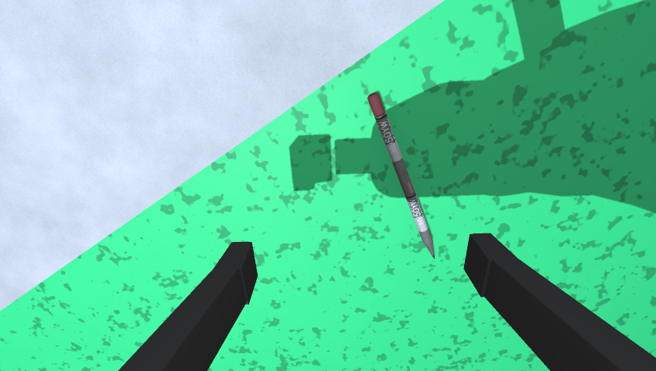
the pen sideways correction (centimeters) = right: 3
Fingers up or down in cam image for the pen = up
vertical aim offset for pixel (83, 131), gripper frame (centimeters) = up: 4
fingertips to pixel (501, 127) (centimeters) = right: 9, up: 4, forward: 8
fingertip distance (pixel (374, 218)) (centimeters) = 8
